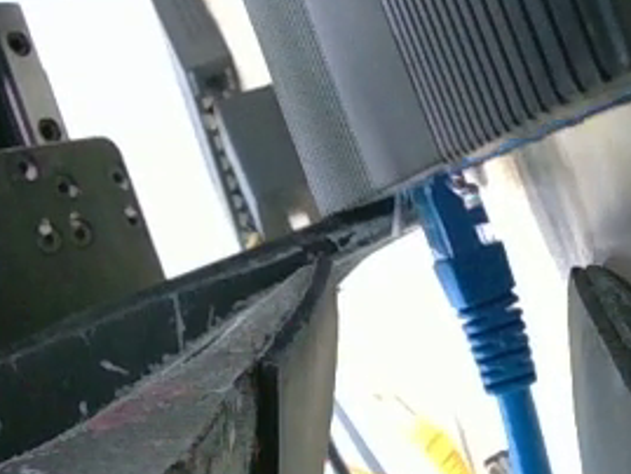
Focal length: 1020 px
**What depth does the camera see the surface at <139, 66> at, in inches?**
31.7 inches

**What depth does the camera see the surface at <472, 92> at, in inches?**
3.2 inches

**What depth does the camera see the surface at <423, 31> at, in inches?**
3.5 inches

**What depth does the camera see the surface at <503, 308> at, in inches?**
5.9 inches

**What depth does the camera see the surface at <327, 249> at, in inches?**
6.7 inches

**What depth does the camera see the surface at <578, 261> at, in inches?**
6.0 inches

